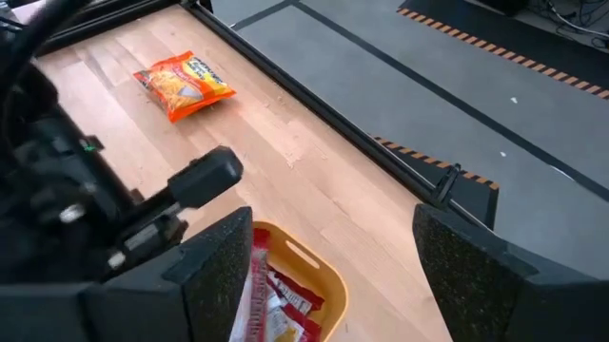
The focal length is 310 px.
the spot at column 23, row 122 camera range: 6.0 in
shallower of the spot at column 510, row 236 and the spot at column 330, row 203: the spot at column 330, row 203
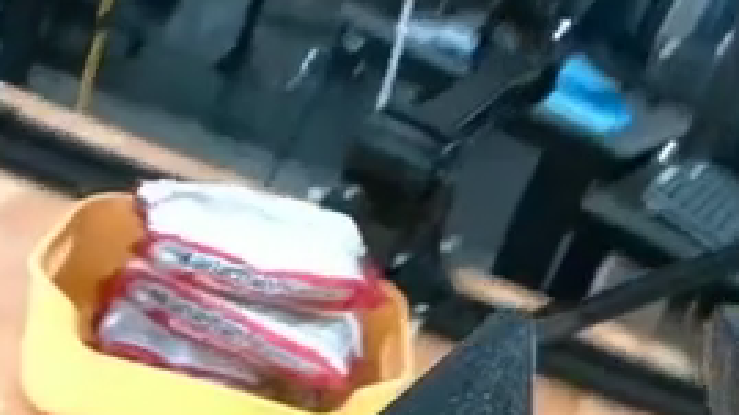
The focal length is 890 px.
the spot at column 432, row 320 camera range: 29.2 in
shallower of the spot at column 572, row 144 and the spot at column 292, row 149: the spot at column 572, row 144
